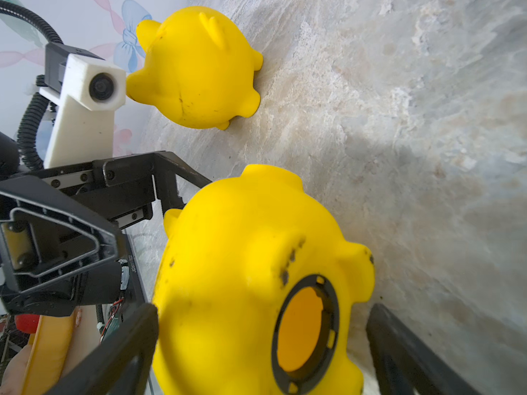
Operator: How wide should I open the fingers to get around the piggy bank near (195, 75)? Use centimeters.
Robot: I'd put it at 9.7 cm.
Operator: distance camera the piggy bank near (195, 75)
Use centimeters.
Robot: Around 21.4 cm.
